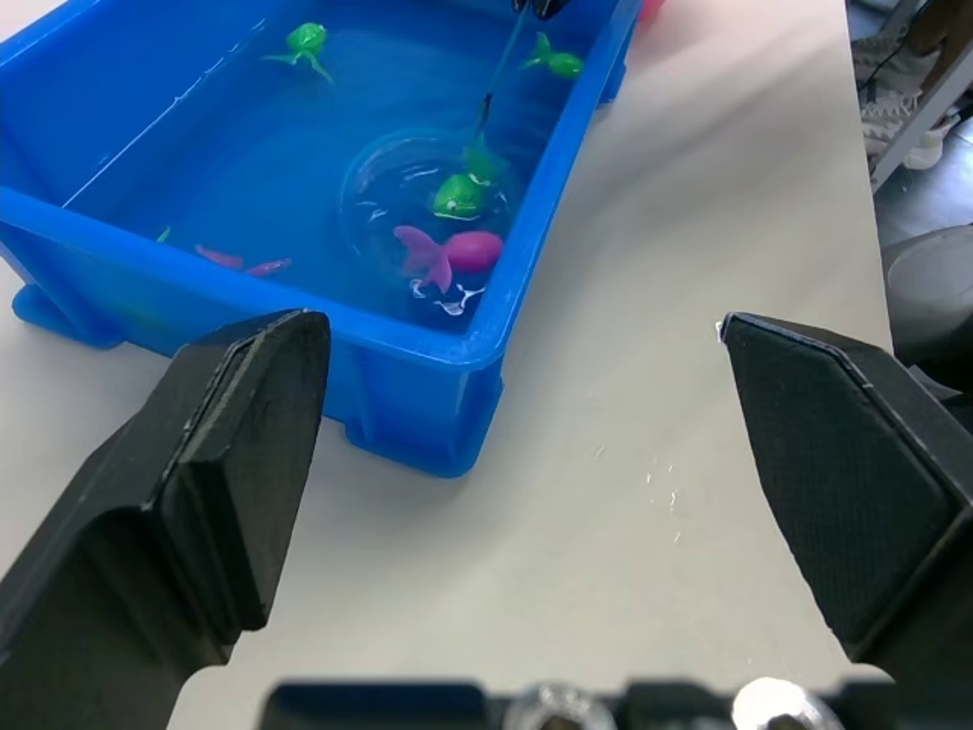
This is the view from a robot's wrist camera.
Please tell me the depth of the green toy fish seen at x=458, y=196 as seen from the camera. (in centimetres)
26
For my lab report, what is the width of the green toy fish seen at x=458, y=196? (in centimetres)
2
